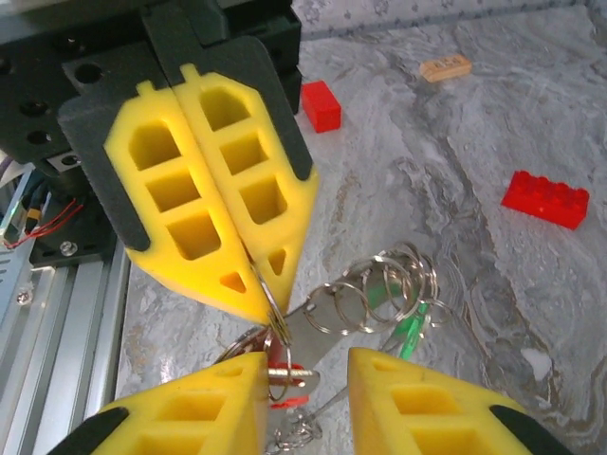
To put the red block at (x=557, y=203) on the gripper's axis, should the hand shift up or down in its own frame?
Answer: down
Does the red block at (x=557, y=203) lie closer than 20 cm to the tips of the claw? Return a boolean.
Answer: false
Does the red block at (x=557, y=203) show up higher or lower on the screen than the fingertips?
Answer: higher
